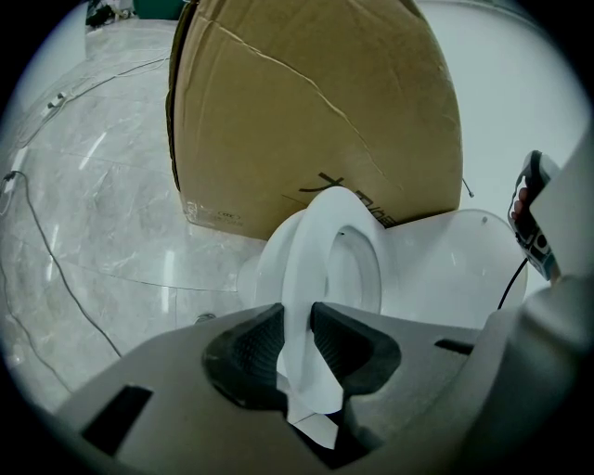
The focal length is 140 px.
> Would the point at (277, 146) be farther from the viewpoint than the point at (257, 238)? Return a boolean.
false
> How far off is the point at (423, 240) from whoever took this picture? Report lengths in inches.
around 12.8 inches
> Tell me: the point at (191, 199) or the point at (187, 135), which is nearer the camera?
the point at (187, 135)
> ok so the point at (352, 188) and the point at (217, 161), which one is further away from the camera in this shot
the point at (352, 188)
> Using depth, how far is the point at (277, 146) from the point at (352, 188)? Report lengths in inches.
around 6.3 inches
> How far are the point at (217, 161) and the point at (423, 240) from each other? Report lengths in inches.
around 20.5 inches
